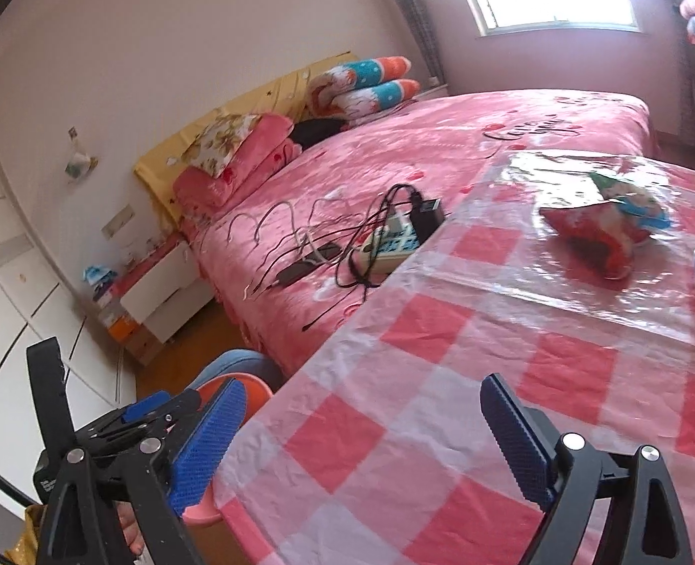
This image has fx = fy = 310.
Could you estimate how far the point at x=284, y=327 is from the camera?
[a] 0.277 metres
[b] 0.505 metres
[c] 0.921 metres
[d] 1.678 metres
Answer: [b] 0.505 metres
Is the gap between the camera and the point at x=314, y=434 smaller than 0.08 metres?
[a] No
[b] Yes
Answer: [a] No
